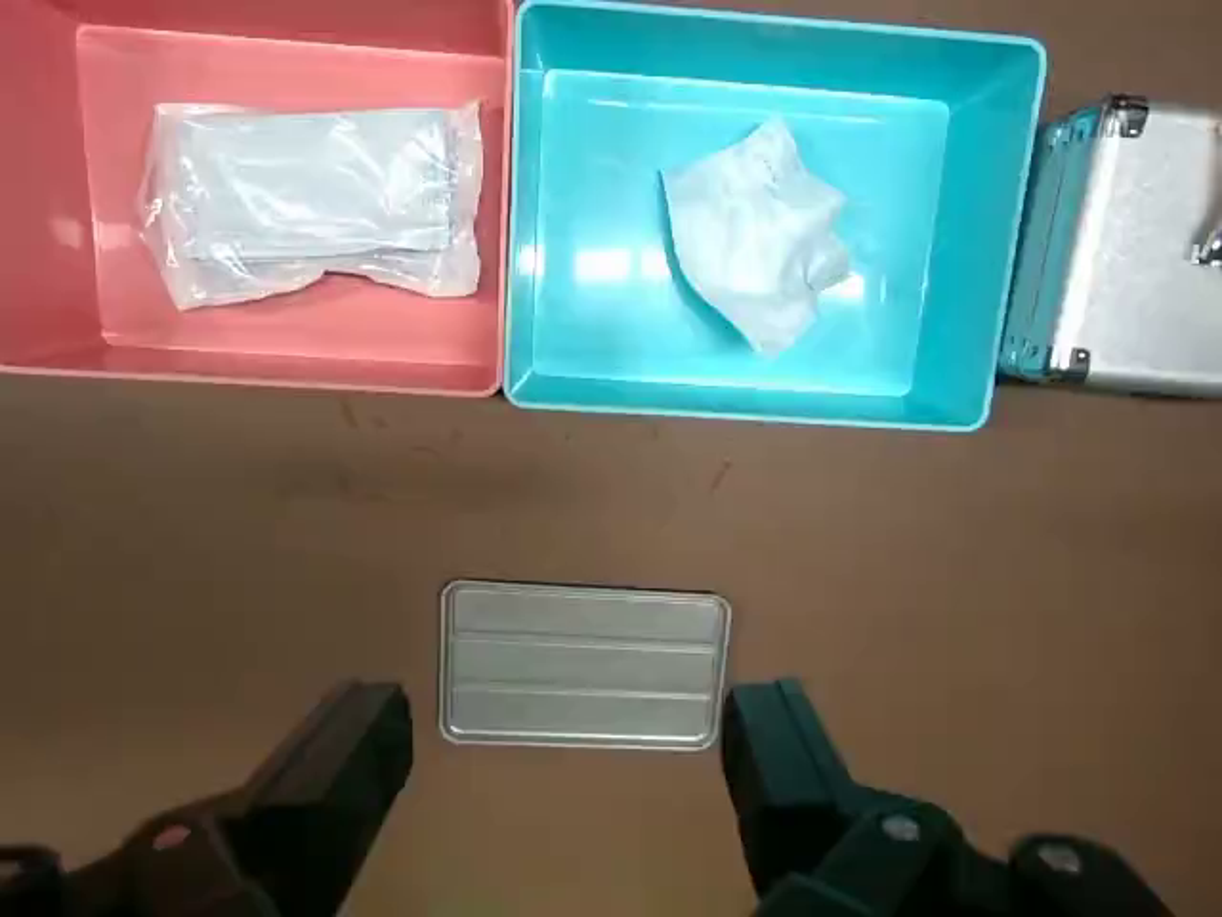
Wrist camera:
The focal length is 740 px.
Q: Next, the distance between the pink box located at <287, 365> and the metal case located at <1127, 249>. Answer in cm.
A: 53.3
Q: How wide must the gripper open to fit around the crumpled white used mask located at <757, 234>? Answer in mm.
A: 119
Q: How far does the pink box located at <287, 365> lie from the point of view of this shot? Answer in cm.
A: 51.7
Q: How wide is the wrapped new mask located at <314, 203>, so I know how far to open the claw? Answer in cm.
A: 11.2
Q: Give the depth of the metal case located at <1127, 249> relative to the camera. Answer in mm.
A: 414
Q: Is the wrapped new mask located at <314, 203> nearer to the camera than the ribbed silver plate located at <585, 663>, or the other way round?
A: wrapped new mask
